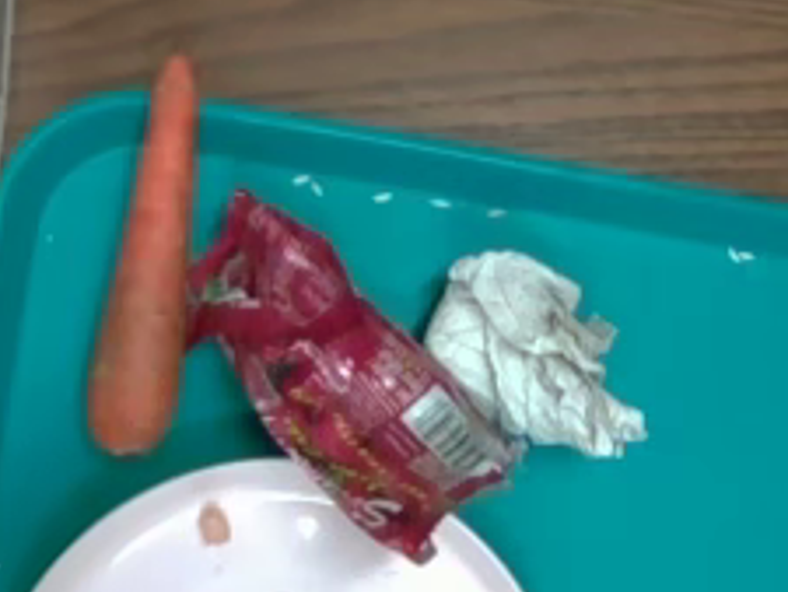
Prompt: If you packed items into a bag while scanning the picture left to right, would the red wrapper go in after the white tissue?
Response: no

Prompt: If this photo were rotated 90 degrees clockwise, would the red wrapper end up above or below the white tissue?
Response: above

